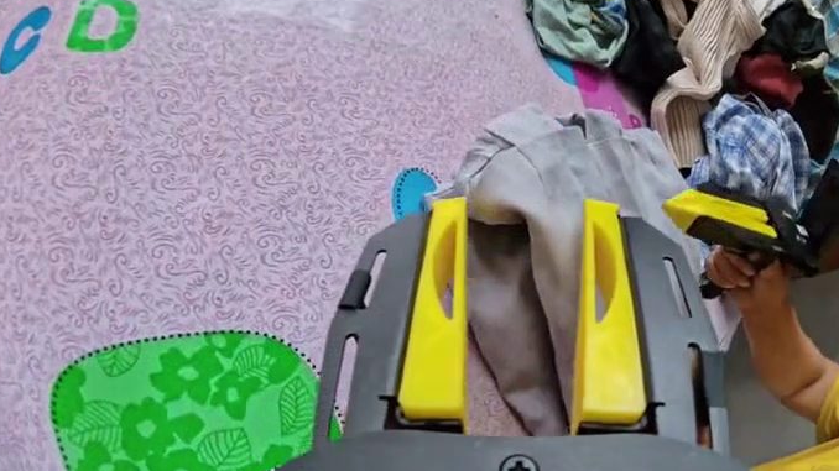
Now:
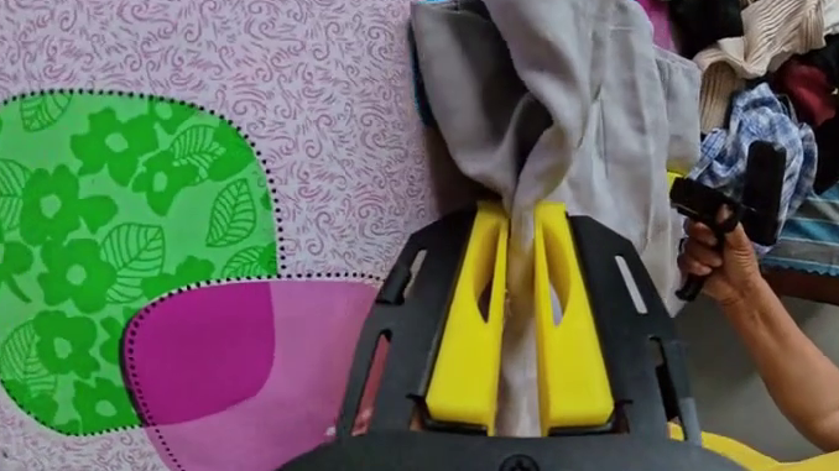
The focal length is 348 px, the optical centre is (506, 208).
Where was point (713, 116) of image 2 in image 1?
[690, 148]
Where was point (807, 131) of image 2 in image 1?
[783, 116]
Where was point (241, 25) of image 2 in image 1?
[258, 259]
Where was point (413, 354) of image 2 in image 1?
moved
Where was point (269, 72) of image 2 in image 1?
[291, 290]
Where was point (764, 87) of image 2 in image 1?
[726, 98]
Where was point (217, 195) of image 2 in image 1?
[280, 395]
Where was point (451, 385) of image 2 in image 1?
moved
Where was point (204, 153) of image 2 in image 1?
[261, 366]
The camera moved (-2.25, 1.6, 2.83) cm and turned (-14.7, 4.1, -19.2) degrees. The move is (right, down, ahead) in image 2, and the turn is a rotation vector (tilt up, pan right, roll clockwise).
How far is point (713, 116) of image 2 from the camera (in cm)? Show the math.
Match in image 1: (690, 148)
Lens distortion: too large to triangulate
Estimated depth ~ 46.4 cm
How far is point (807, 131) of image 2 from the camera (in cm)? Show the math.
Match in image 1: (783, 116)
Lens distortion: too large to triangulate
Estimated depth ~ 51.6 cm
